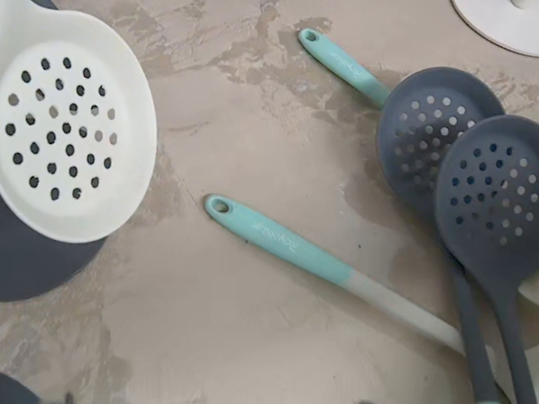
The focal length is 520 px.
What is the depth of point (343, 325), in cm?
34.1
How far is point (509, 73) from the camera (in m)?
0.486
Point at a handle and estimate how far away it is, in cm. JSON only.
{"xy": [233, 216], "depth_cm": 37.2}
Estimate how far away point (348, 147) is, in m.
0.426
